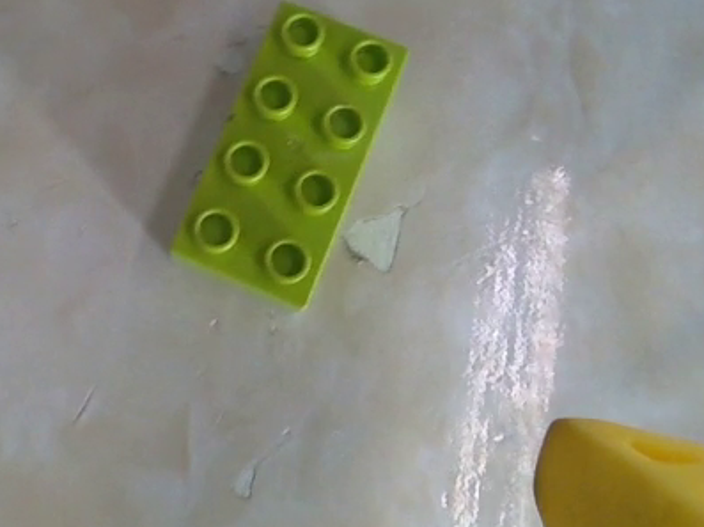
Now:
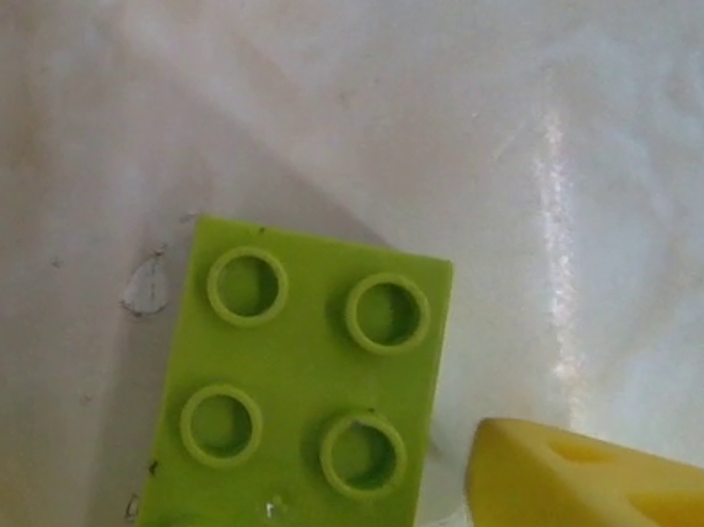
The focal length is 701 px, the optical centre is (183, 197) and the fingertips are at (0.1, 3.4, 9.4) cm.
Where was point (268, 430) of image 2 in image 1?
[299, 103]
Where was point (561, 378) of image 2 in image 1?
[454, 153]
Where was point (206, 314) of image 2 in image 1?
[276, 45]
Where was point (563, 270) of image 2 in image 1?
[468, 97]
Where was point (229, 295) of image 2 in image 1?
[292, 35]
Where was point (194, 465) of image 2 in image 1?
[256, 113]
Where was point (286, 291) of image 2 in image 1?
[322, 38]
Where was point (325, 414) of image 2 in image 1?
[330, 102]
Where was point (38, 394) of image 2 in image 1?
[156, 106]
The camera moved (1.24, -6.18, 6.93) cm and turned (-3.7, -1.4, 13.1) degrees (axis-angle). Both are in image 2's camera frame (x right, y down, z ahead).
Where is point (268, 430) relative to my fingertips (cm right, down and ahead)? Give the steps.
Same point in image 1: (299, 103)
Lens distortion: small
With the camera's turn undone = (299, 103) rotated by (3.7, 1.4, -13.1) degrees = (288, 30)
Disparity in y = 30 - 430 = -400 px
Pixels from centre = 30 - 197 = -167 px
Depth = (focal length * move down - pixels from centre * move ahead) / disparity = (701 * (-6.18) - (-167) * 6.93) / (-400) = (-4332.18 - (-1157.31)) / (-400) = -3174.87 / (-400) = 7.9 cm
Right of the camera = (x - centre x) * depth / focal length = (268 - 183) * 7.9 / 701 = 1.0 cm
Down from the camera = (y - centre y) * depth / focal length = (430 - 197) * 7.9 / 701 = 2.6 cm
From the fingertips = (right, down, depth) - fingertips = (1.0, 2.6, 7.9) - (0.1, 3.4, 9.4) = (0.9, -0.8, -1.5) cm
Is that point where the fingertips would close? maybe
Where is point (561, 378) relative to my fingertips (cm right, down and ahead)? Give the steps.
Same point in image 1: (454, 153)
Lens distortion: small
With the camera's turn undone = (454, 153) rotated by (3.7, 1.4, -13.1) degrees = (454, 43)
Disparity in y = 43 - 378 = -335 px
Pixels from centre = 43 - 197 = -154 px
Depth = (focal length * move down - pixels from centre * move ahead) / disparity = (701 * (-6.18) - (-154) * 6.93) / (-335) = (-4332.18 - (-1067.22)) / (-335) = -3264.96 / (-335) = 9.7 cm
Right of the camera = (x - centre x) * depth / focal length = (561 - 183) * 9.7 / 701 = 5.2 cm
Down from the camera = (y - centre y) * depth / focal length = (378 - 197) * 9.7 / 701 = 2.5 cm
From the fingertips = (right, down, depth) - fingertips = (5.2, 2.5, 9.7) - (0.1, 3.4, 9.4) = (5.1, -0.9, 0.3) cm
Is that point where the fingertips would close? no
